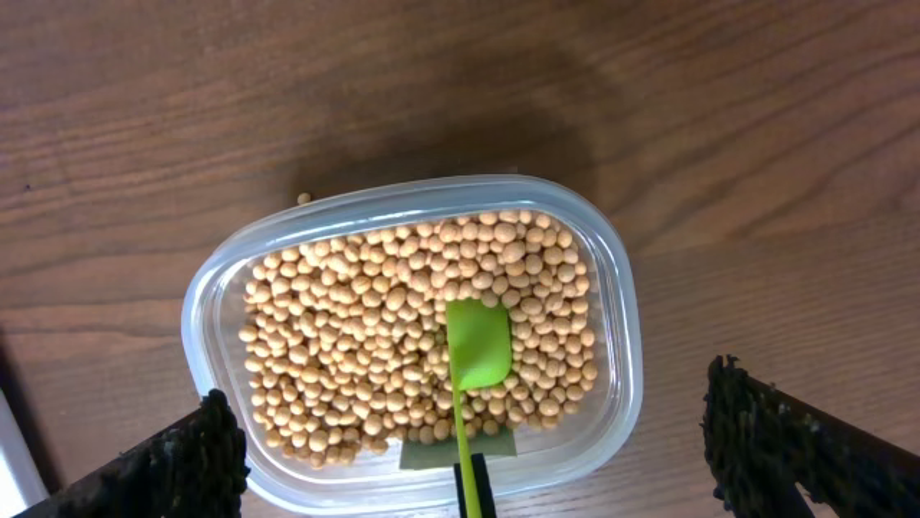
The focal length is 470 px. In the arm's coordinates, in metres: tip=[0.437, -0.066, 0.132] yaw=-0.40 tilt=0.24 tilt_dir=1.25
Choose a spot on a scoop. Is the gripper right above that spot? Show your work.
Scoop: at (477, 323)
Going straight down, the gripper lands at: (460, 309)
Gap right in the picture ≈ 0.006 m
Gap up in the picture ≈ -0.005 m
Picture right, in the arm's axes = (cos(yaw), sin(yaw)) = (cos(-0.40), sin(-0.40)) = (0.921, -0.389)
Picture up, in the arm's axes = (-sin(yaw), cos(yaw)) = (0.389, 0.921)
Move = gap right × picture right + gap up × picture up = 0.006 × (0.921, -0.389) + (-0.005) × (0.389, 0.921) = (0.004, -0.007) m
Target = tip + move = (0.437, -0.066) + (0.004, -0.007) = (0.441, -0.073) m
Distance to move = √(0.004² + (-0.007)²) = 0.008 m
Lined up (within 0.02 m)? 0.008 < 0.02, so yes
